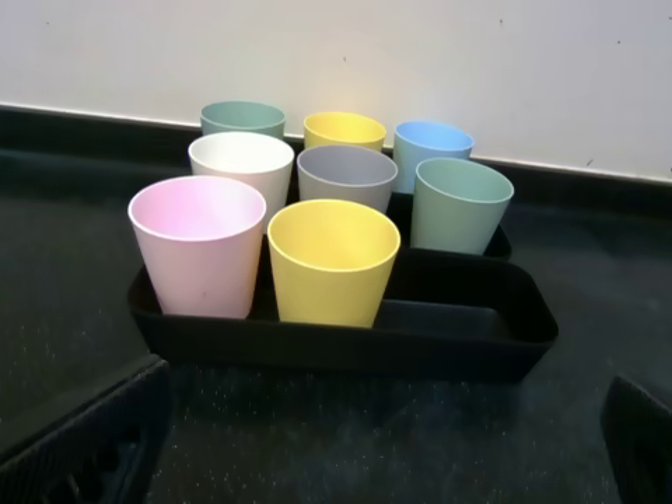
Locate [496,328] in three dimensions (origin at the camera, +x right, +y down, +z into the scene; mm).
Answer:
(123, 59, 340)

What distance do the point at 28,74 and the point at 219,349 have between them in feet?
1.358

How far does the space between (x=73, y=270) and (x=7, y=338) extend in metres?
0.076

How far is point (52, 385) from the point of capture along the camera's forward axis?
268 millimetres

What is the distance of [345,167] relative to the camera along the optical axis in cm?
39.9

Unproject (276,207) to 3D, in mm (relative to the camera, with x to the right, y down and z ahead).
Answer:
(-47, -36, 371)

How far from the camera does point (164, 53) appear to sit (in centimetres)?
47.6

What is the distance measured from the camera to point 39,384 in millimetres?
268

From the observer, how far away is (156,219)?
30.0 cm

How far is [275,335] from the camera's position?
27.5 centimetres

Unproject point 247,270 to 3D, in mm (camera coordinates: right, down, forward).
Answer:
(-55, 12, 289)

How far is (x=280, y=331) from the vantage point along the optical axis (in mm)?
273

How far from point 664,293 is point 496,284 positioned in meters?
0.196

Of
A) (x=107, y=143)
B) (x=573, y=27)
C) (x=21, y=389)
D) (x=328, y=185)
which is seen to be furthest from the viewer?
(x=107, y=143)

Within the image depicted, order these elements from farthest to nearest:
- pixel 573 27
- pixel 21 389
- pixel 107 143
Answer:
pixel 107 143 → pixel 573 27 → pixel 21 389

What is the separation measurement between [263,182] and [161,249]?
0.370 ft

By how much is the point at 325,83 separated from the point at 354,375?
1.035 ft

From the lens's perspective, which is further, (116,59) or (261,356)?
(116,59)

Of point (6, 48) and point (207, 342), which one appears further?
point (6, 48)

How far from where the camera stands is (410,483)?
0.762 feet

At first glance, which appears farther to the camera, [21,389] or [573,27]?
[573,27]

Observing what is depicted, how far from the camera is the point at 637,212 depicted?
1.719 feet

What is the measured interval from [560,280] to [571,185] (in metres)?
0.155
